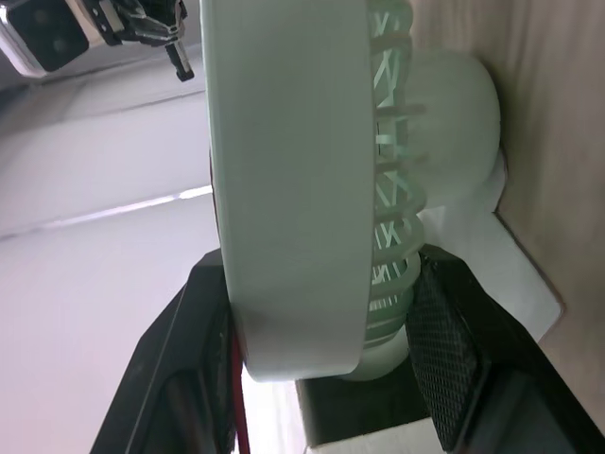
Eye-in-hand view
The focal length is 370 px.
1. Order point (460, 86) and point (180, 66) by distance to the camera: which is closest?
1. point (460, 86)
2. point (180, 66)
1
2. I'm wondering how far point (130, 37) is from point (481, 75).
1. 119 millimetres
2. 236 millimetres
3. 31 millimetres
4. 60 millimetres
2
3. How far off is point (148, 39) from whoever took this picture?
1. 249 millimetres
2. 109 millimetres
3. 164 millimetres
1
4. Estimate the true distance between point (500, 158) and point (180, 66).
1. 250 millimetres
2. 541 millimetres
1
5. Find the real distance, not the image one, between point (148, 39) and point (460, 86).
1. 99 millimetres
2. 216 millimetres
2
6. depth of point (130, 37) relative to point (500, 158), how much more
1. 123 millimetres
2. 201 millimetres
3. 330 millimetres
1
